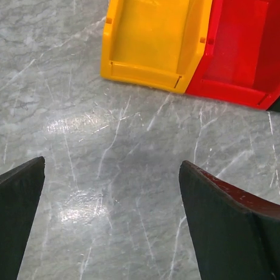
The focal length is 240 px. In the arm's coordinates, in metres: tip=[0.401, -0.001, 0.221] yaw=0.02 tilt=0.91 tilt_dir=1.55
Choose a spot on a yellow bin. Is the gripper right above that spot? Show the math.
Yellow bin: pixel (154, 34)
Going straight down, the gripper lands at: (110, 151)
Offset right in the picture ≈ 0.064 m
Offset up in the picture ≈ 0.176 m
Picture right, in the arm's axes = (cos(yaw), sin(yaw)) = (cos(0.02), sin(0.02)) = (1.000, 0.020)
Picture up, in the arm's axes = (-sin(yaw), cos(yaw)) = (-0.020, 1.000)
Move = offset right · picture right + offset up · picture up = 0.064 · (1.000, 0.020) + 0.176 · (-0.020, 1.000) = (0.060, 0.177) m
Target = tip + move = (0.401, -0.001) + (0.060, 0.177) = (0.461, 0.176) m
Length of the move = √(0.060² + 0.177²) = 0.187 m
Lined up (within 0.02 m)? 0.187 ≥ 0.02, so no
